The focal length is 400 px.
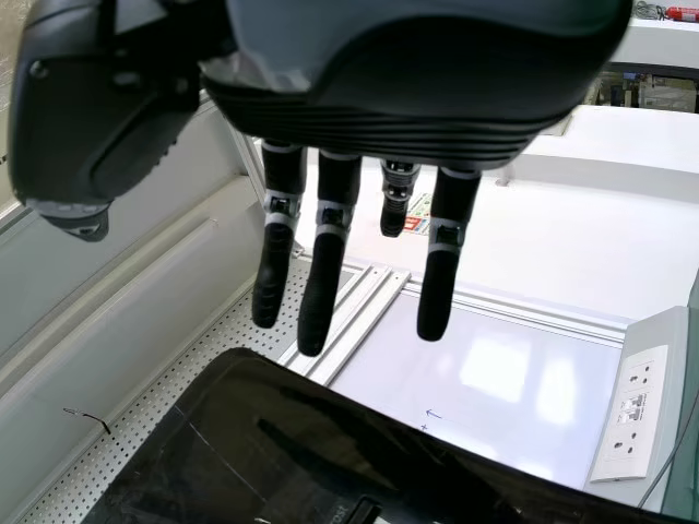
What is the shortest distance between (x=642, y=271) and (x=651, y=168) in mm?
243

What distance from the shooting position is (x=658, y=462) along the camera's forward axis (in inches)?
12.53

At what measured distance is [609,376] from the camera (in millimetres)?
518

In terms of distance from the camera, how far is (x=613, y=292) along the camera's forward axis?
0.618 metres

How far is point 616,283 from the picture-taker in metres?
0.628

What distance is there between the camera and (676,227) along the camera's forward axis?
0.649m

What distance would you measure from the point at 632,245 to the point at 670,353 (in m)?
0.298

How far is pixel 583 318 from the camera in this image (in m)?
0.609

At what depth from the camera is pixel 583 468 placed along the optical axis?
1.424 ft

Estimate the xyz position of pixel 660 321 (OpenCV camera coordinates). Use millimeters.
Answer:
(440, 128, 486)

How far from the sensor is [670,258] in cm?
60.8

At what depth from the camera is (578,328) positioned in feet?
1.978

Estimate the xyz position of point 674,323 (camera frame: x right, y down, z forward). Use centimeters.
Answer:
(44.5, 12.7, 45.8)

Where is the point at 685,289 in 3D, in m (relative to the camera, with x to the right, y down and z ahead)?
(0.556, 0.094, 0.550)
